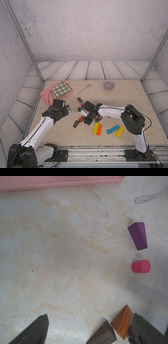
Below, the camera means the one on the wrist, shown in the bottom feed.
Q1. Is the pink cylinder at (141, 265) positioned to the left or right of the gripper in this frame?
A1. Right!

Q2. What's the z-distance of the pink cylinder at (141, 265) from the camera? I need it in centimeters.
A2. 21.4 centimetres, roughly.

